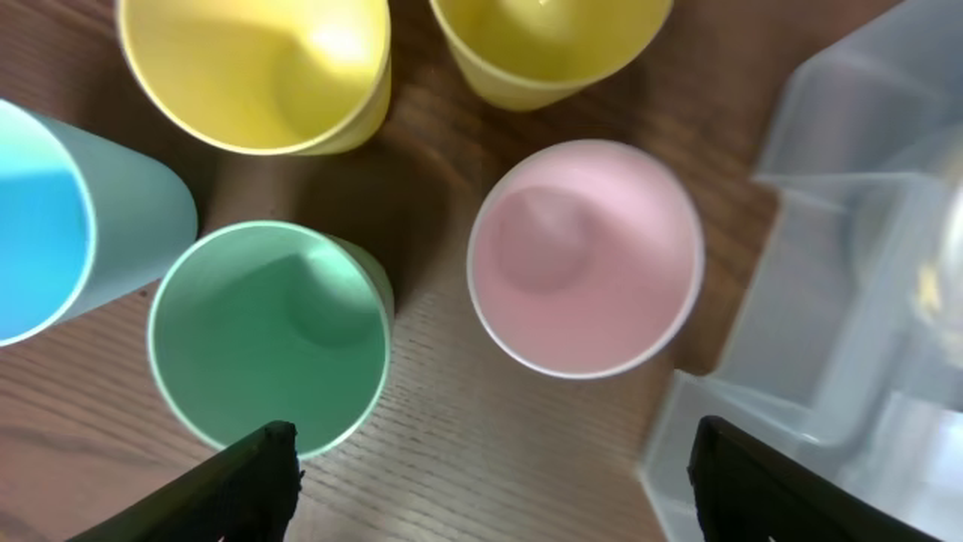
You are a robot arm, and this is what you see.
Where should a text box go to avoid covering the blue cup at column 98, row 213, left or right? Right.
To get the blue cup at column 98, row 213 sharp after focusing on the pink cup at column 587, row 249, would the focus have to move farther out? No.
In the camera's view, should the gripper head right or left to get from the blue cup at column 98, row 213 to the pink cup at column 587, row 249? Right.
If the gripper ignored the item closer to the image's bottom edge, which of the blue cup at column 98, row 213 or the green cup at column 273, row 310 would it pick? The blue cup.
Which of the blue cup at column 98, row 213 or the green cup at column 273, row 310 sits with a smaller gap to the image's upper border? The blue cup.
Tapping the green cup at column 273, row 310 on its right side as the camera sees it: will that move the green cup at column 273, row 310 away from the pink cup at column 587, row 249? Yes.
